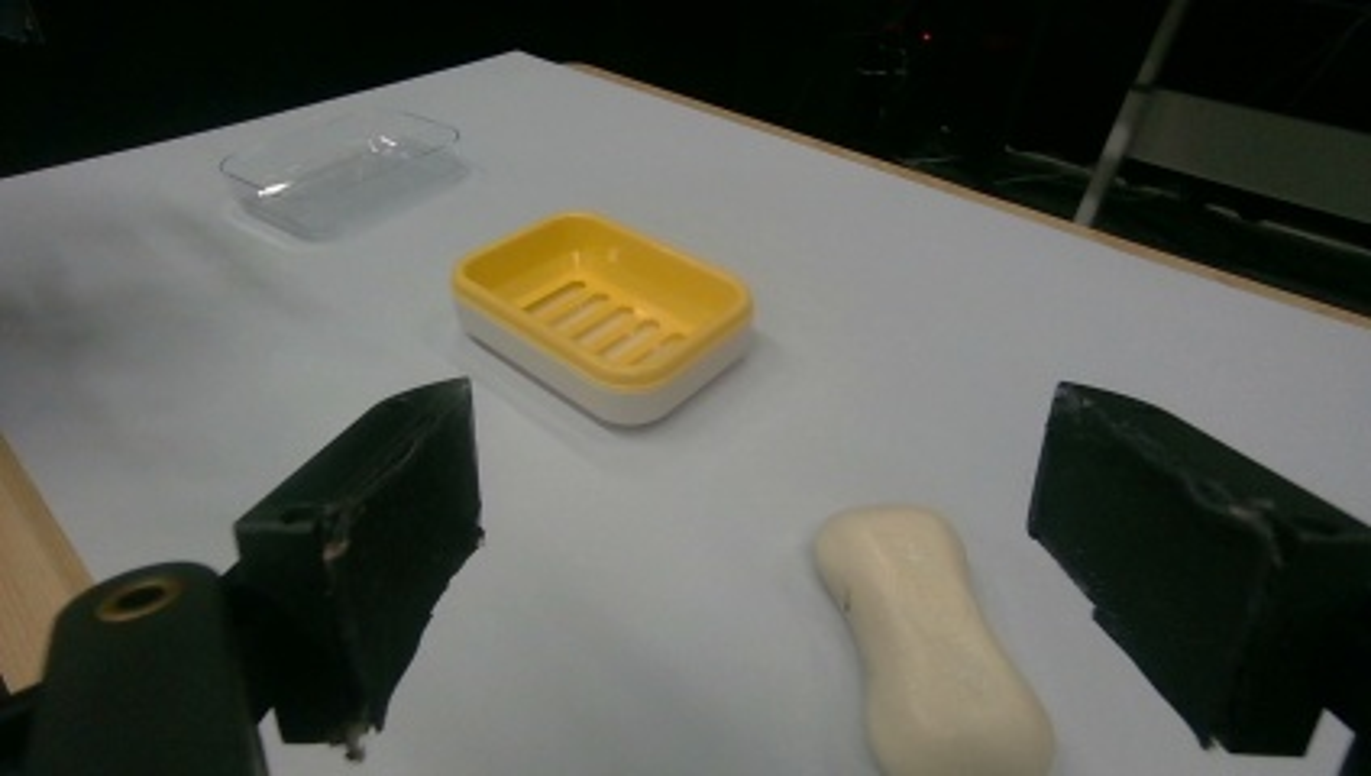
The breadth of the yellow soap dish near column 603, row 312 is about 5.3 inches.
The picture puts the yellow soap dish near column 603, row 312 at a depth of 13.8 inches.
